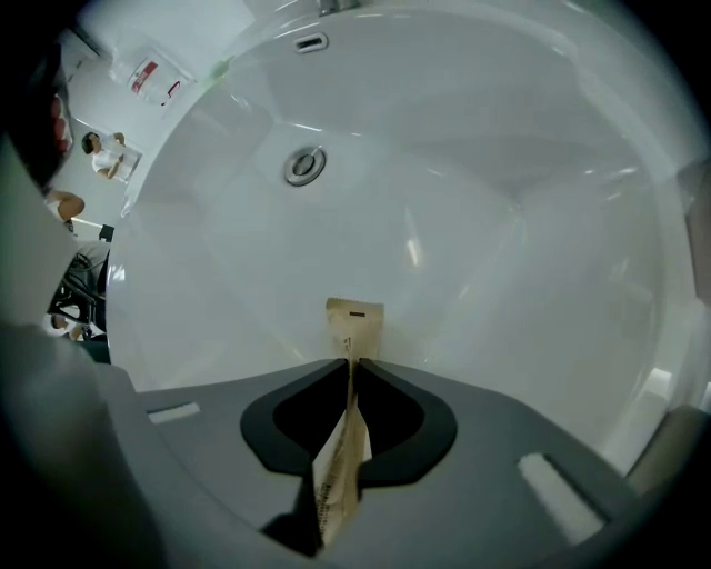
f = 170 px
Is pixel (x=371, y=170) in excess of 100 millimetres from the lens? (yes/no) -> Yes.
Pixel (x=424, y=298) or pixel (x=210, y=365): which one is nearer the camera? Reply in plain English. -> Pixel (x=424, y=298) is closer to the camera.
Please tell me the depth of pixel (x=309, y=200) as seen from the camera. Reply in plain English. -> I'd say 184 millimetres.
